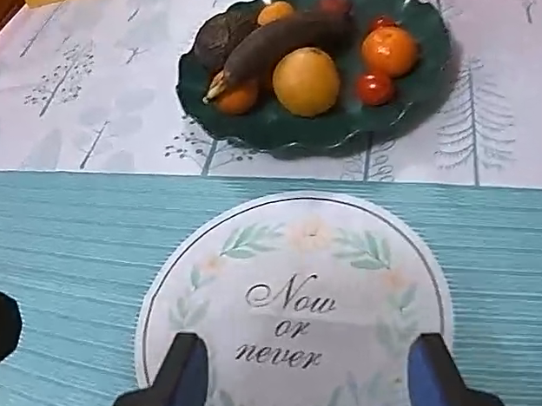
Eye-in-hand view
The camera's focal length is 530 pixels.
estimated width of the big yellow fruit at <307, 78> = 5.3 centimeters
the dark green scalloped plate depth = 42.1 centimeters
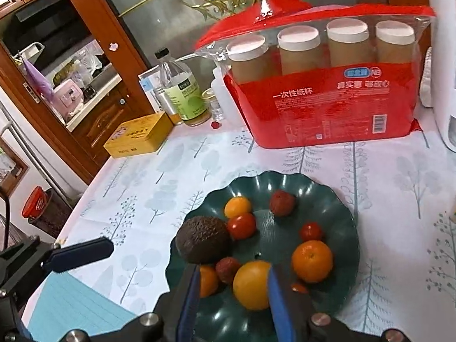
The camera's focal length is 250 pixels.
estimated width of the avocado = 6.8 centimeters
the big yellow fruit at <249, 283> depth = 24.2 centimeters
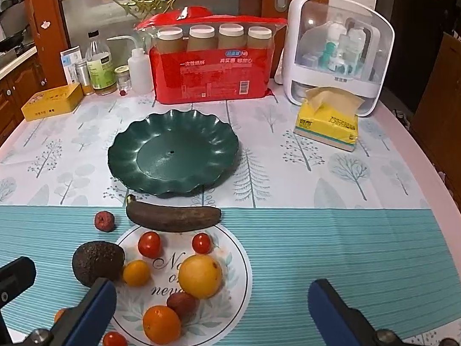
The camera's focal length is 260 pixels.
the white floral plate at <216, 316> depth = 29.8 centimeters
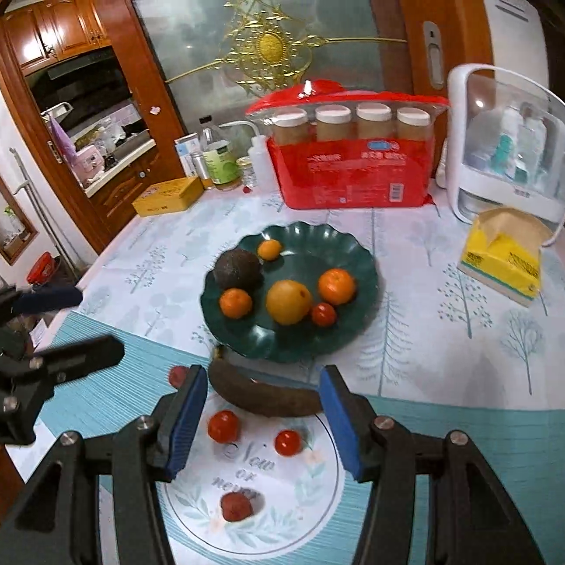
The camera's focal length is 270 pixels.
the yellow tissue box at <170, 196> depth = 58.8 centimeters
